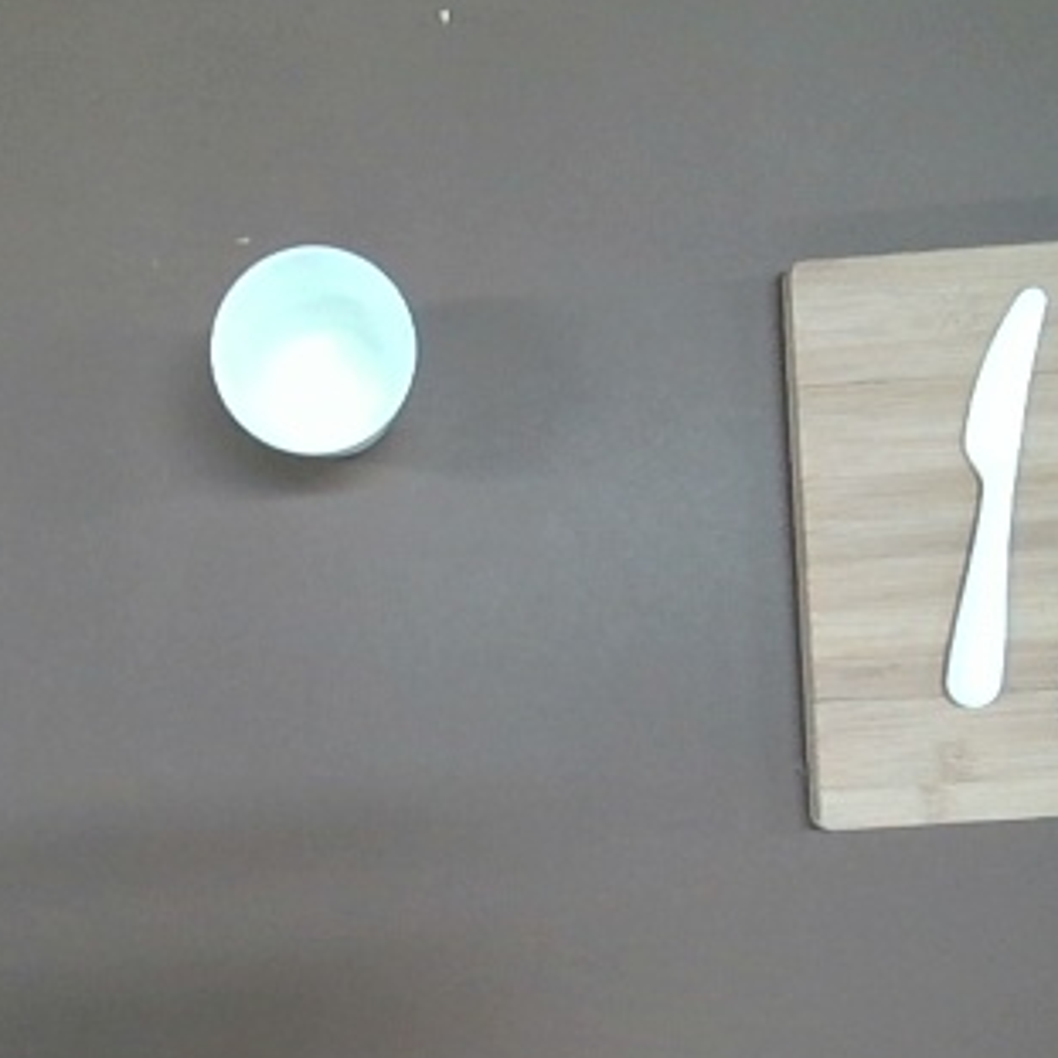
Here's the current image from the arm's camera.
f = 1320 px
1. If someone looks at a mirrored copy of this photo, which side, right or left, should they search for the cup?
right
2. Someone facing the camera is told to glance toward the cup. With 12 o'clock straight ahead, should they glance nearer 9 o'clock or 3 o'clock?
3 o'clock
